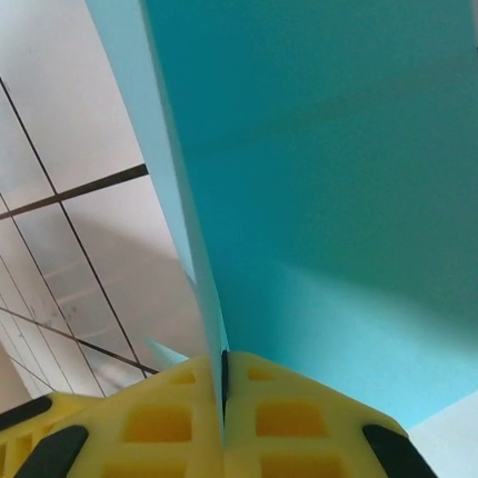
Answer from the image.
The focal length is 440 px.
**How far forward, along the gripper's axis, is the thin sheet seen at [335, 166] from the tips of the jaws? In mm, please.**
around 18 mm

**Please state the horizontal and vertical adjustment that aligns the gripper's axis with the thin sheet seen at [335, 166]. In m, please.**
right: 0.023 m / up: 0.041 m

